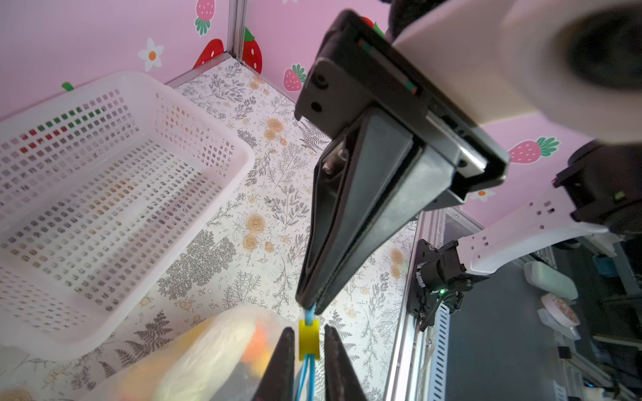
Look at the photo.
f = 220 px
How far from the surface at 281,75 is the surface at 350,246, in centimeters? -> 75.1
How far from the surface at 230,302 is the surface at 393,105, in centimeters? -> 39.4
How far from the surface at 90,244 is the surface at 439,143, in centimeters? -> 47.5
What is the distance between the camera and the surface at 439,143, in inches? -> 3.6
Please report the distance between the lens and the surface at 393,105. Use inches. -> 3.4
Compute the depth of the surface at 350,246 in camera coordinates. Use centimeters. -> 9.3
